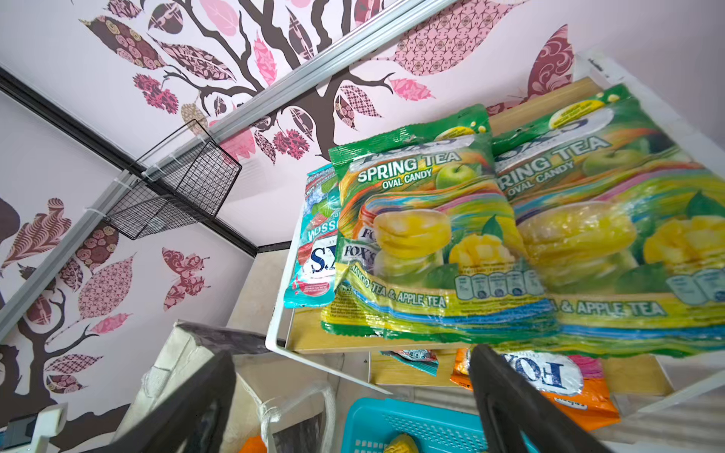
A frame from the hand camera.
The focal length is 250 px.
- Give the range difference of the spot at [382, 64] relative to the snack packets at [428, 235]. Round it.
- 26 centimeters
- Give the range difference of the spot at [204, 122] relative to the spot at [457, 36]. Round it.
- 21 centimeters
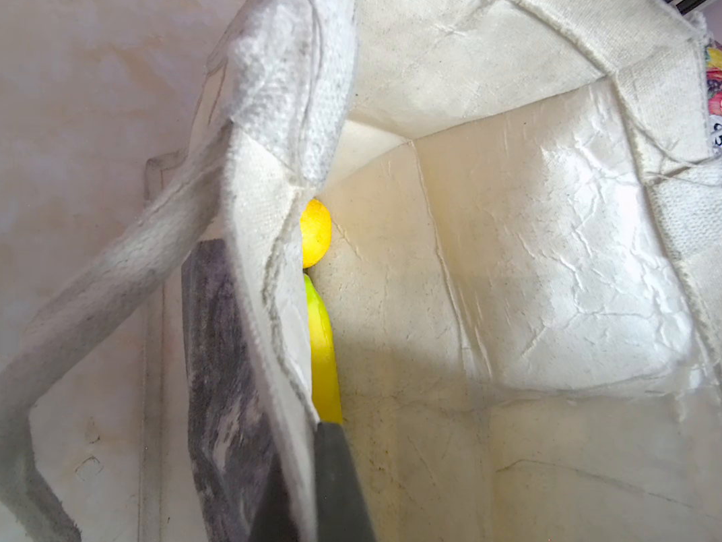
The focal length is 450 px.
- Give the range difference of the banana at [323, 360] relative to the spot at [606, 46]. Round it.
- 16 centimeters
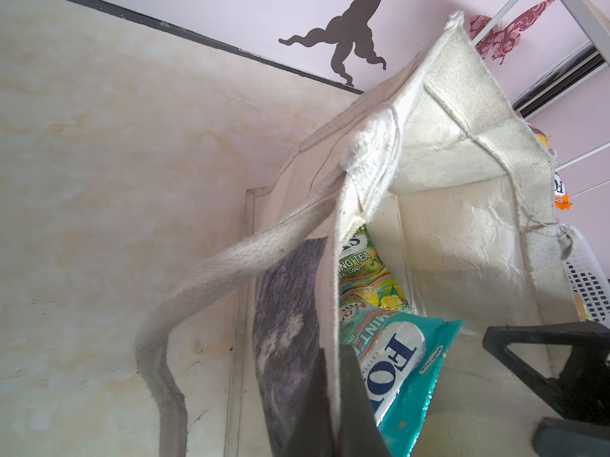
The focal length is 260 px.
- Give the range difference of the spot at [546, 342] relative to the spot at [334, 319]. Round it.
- 9 centimeters
